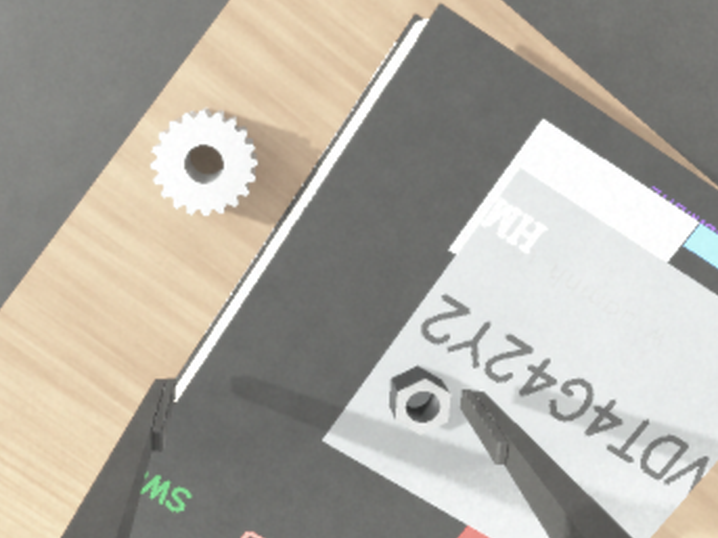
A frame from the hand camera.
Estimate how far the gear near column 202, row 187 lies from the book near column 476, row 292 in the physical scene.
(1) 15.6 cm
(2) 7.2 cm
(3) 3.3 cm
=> 2
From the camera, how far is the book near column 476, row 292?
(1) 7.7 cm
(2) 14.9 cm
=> 2
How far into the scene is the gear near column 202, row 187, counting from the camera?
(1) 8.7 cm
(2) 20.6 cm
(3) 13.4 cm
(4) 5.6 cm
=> 3
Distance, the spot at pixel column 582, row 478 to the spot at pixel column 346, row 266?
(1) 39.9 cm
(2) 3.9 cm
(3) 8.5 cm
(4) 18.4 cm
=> 3
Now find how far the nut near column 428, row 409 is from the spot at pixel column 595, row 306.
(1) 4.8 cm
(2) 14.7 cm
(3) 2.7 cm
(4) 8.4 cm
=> 1
